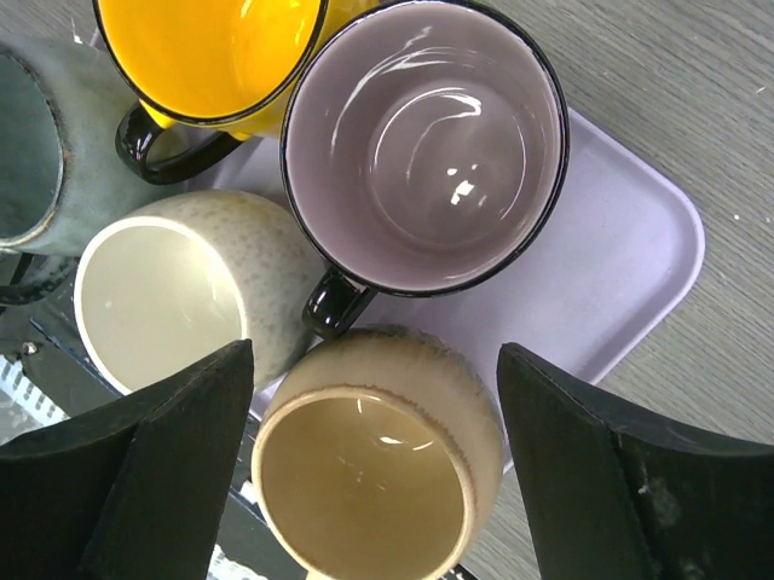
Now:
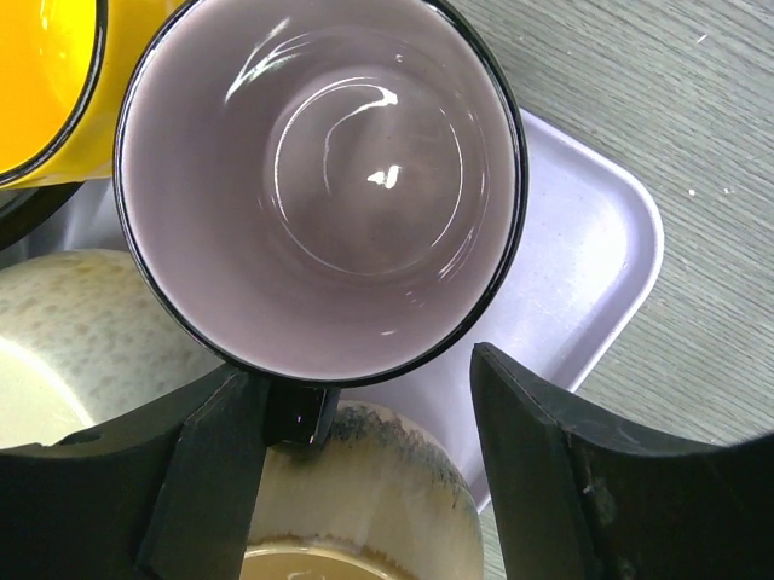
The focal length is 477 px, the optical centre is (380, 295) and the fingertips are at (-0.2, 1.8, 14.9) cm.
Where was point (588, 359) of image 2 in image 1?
[622, 348]
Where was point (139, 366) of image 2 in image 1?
[275, 274]
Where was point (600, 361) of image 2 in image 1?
[633, 352]
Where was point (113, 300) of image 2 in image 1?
[261, 224]
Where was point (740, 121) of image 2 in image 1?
out of view
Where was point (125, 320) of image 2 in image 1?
[268, 240]
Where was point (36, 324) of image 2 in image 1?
[216, 227]
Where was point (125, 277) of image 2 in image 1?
[268, 211]
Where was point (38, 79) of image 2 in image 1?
[230, 60]
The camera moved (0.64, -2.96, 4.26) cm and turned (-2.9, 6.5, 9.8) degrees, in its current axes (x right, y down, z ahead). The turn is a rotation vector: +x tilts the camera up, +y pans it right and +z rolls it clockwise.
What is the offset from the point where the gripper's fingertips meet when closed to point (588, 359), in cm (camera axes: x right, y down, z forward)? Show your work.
Match in image 1: (622, 348)
Lens distortion: small
With the camera's turn undone = (622, 348) rotated by (2.9, -6.5, -9.8) degrees = (560, 286)
Shift in y = 286 − 359 = -73 px
Pixels from centre = 286 − 295 = -9 px
Depth = (focal length × move down − pixels from centre × move ahead) ÷ shift = (477 × (-2.96) − (-9) × 4.26) ÷ (-73) = (-1411.92 − (-38.34)) ÷ (-73) = -1373.58 ÷ (-73) = 18.8 cm
Right of the camera = (x − centre x) × depth ÷ focal length = (588 − 380) × 18.8 ÷ 477 = 8.2 cm
Down from the camera = (y − centre y) × depth ÷ focal length = (359 − 295) × 18.8 ÷ 477 = 2.5 cm
Offset = (right, down, depth) − fingertips = (8.2, 2.5, 18.8) − (-0.2, 1.8, 14.9) = (8.4, 0.7, 3.9) cm
Between the fingers? no
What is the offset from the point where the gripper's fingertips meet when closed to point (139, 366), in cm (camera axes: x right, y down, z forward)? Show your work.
Match in image 1: (275, 274)
Lens distortion: small
With the camera's turn undone = (275, 274) rotated by (2.9, -6.5, -9.8) degrees = (212, 272)
Shift in y = 272 − 366 = -94 px
Pixels from centre = 272 − 295 = -23 px
Depth = (focal length × move down − pixels from centre × move ahead) ÷ shift = (477 × (-2.96) − (-23) × 4.26) ÷ (-94) = (-1411.92 − (-97.98)) ÷ (-94) = -1313.94 ÷ (-94) = 14.0 cm
Right of the camera = (x − centre x) × depth ÷ focal length = (139 − 380) × 14.0 ÷ 477 = -7.1 cm
Down from the camera = (y − centre y) × depth ÷ focal length = (366 − 295) × 14.0 ÷ 477 = 2.1 cm
Offset = (right, down, depth) − fingertips = (-7.1, 2.1, 14.0) − (-0.2, 1.8, 14.9) = (-6.9, 0.3, -0.9) cm
Between the fingers? no
